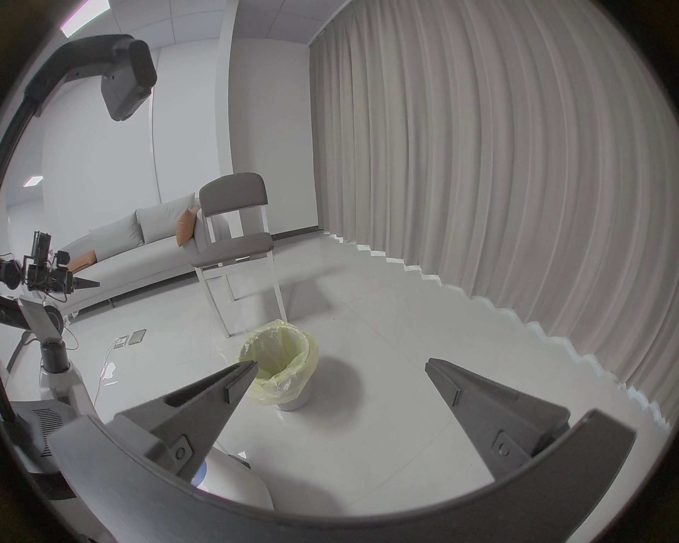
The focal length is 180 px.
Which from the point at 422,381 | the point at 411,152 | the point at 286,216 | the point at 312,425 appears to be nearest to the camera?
the point at 312,425

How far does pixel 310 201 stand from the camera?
251.4 cm

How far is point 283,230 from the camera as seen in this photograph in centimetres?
246.7

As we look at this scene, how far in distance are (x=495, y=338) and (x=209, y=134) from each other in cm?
285.6

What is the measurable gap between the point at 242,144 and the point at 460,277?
265.2 centimetres

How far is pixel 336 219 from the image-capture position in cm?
223.3

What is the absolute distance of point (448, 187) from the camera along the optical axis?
3.348 feet

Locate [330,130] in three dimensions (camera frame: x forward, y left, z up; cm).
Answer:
(182.1, 9.3, 167.6)

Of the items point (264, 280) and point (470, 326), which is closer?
point (470, 326)

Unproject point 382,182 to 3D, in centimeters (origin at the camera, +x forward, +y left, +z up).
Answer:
(148.8, -39.1, 78.8)

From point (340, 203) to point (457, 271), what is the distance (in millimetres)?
1471

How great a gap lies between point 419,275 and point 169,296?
2094mm

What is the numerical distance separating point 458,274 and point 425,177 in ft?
2.377

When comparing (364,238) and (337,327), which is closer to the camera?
(337,327)

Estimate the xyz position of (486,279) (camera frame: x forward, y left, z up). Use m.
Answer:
(0.944, -0.923, -0.045)

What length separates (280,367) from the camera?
0.599 m

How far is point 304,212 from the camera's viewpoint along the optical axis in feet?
8.311

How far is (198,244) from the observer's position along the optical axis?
1.321 metres

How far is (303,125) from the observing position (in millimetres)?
2048

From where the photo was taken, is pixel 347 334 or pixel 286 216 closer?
pixel 347 334

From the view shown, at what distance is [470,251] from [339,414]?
1.144 meters

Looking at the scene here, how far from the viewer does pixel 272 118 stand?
182.3 cm

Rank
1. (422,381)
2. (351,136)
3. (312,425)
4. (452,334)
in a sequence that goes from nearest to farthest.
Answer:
(312,425) → (422,381) → (452,334) → (351,136)
